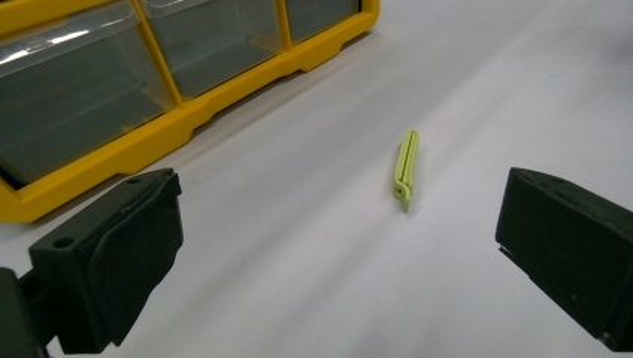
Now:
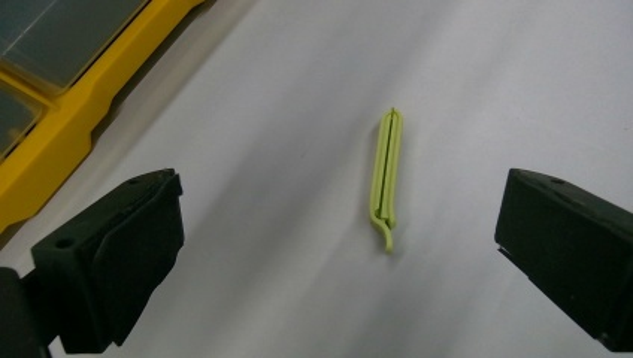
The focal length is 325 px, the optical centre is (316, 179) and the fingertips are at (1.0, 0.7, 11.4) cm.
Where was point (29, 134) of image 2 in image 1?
[155, 119]
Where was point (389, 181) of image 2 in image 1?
[409, 165]
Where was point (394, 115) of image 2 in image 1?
[414, 133]
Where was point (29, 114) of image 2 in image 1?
[159, 108]
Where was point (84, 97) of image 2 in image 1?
[201, 104]
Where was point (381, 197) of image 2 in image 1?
[403, 171]
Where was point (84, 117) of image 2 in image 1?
[194, 116]
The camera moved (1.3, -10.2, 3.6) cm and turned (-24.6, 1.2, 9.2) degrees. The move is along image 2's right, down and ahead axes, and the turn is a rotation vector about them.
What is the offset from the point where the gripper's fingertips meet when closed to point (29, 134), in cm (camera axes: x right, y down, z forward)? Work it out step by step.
Match in image 1: (155, 119)
Lens distortion: small
With the camera's turn undone = (155, 119) rotated by (24.6, -1.2, -9.2) degrees = (95, -14)
Disparity in y = -14 - 134 = -148 px
Pixels from centre = -14 - 179 = -193 px
Depth = (focal length × move down - pixels from centre × move ahead) / disparity = (325 × (-10.2) - (-193) × 3.6) / (-148) = (-3315 - (-694.8)) / (-148) = -2620.2 / (-148) = 17.7 cm
Right of the camera ≈ -15.8 cm
Down from the camera ≈ -2.4 cm
Offset = (right, down, depth) - fingertips = (-15.8, -2.4, 17.7) - (1.0, 0.7, 11.4) = (-16.8, -3.1, 6.3) cm
Is that point where the fingertips would close? no
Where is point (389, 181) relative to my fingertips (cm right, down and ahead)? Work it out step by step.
Match in image 1: (409, 165)
Lens distortion: small
With the camera's turn undone = (409, 165) rotated by (24.6, -1.2, -9.2) degrees = (397, -3)
Disparity in y = -3 - 181 = -184 px
Pixels from centre = -3 - 179 = -182 px
Depth = (focal length × move down - pixels from centre × move ahead) / disparity = (325 × (-10.2) - (-182) × 3.6) / (-184) = (-3315 - (-655.2)) / (-184) = -2659.8 / (-184) = 14.5 cm
Right of the camera = (x - centre x) × depth / focal length = (389 - 316) × 14.5 / 325 = 3.3 cm
Down from the camera = (y - centre y) × depth / focal length = (181 - 179) × 14.5 / 325 = 0.1 cm
Offset = (right, down, depth) - fingertips = (3.3, 0.1, 14.5) - (1.0, 0.7, 11.4) = (2.3, -0.6, 3.1) cm
Is that point where the fingertips would close? no
